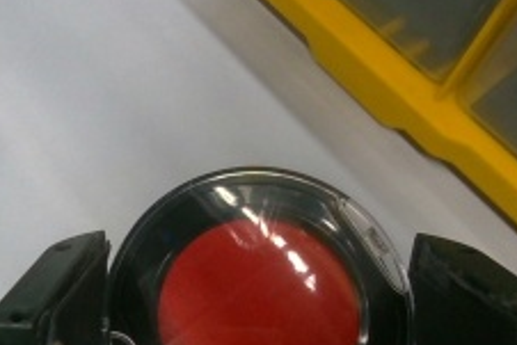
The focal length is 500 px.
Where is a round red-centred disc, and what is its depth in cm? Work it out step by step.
Position in the image: (259, 305)
Edge pixels: (158, 315), (357, 322)
Span in the image = √((357 - 158)² + (322 - 315)²) = 199 px
Real span ≈ 3.3 cm
Distance = focal length · real span / span in the image = 500 · 3.3 / 199 = 8.3 cm
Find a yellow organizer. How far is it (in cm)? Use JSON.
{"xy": [419, 99], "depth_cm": 20.5}
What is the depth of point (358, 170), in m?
0.22
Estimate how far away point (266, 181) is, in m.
0.09
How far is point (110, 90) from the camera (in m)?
0.24
